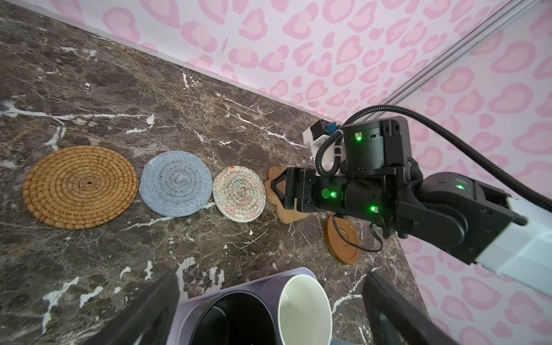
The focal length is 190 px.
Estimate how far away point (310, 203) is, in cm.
31.4
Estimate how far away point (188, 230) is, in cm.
29.1
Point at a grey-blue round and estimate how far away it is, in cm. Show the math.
Location: (176, 182)
Edges: (168, 216), (184, 151)
Span in the image = √((184 − 168)² + (216 − 151)²) = 67 px
Actual span ≈ 10.6 cm
Distance = focal length × actual span / span in the image = 190 × 10.6 / 67 = 30.1 cm
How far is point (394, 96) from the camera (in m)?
0.686
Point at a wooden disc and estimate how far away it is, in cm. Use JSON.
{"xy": [343, 253], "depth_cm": 43.3}
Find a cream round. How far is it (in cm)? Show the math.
Location: (239, 194)
Edges: (232, 166), (245, 222)
Span in the image = √((245 − 232)² + (222 − 166)²) = 57 px
Actual span ≈ 10.4 cm
Distance = focal length × actual span / span in the image = 190 × 10.4 / 57 = 34.7 cm
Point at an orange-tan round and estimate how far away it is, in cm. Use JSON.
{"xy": [80, 186], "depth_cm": 24.2}
